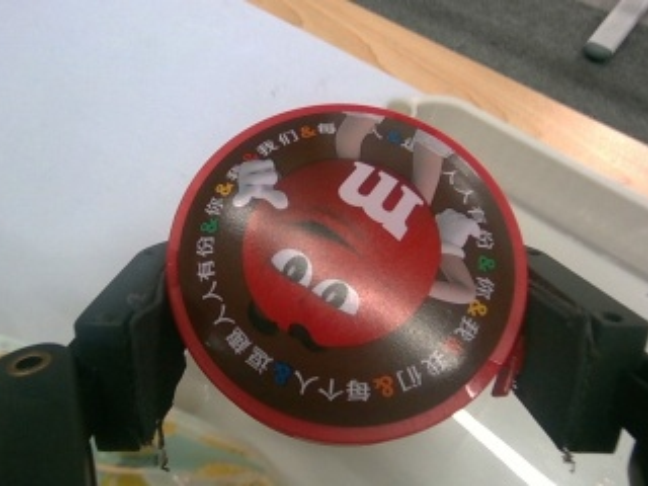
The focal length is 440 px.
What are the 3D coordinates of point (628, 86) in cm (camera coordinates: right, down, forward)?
(76.8, -39.7, 114.9)

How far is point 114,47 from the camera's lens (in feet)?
0.943

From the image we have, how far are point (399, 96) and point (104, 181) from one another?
0.180 metres

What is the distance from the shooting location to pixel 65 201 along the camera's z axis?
23.7 centimetres

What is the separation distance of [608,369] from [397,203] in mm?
39

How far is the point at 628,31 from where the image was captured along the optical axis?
1.184 metres

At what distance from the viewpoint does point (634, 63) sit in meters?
1.179

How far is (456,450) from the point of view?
0.605 ft

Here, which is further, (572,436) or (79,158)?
(79,158)

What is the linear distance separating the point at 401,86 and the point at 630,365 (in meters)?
0.235

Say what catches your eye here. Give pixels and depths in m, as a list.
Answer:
- round red candy tin [343,274]: 0.064 m
- white tray [600,229]: 0.213 m

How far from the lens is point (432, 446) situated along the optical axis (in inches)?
7.27

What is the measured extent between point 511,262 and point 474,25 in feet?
4.540

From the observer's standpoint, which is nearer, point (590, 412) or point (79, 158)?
point (590, 412)

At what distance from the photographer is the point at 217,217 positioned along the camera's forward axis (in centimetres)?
6.8

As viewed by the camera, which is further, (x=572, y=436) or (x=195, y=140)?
(x=195, y=140)

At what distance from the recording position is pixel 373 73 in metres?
0.276

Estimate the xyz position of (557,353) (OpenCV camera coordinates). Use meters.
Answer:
(0.036, 0.017, 0.070)
